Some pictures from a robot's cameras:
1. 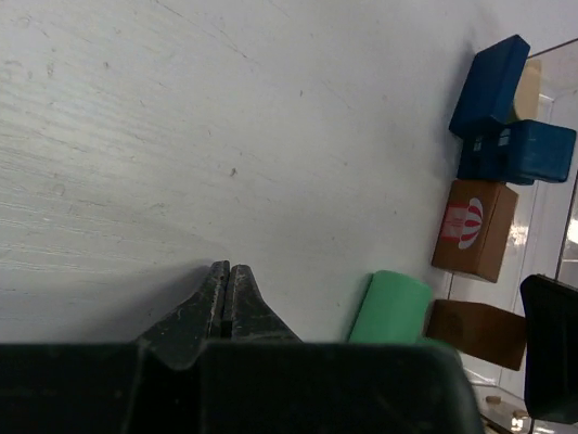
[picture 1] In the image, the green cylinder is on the right.
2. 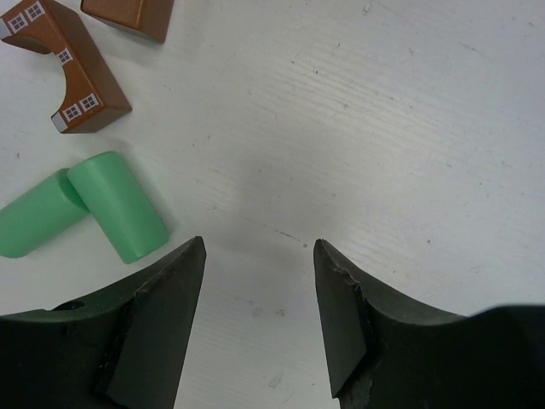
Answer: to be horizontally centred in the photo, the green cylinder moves right.
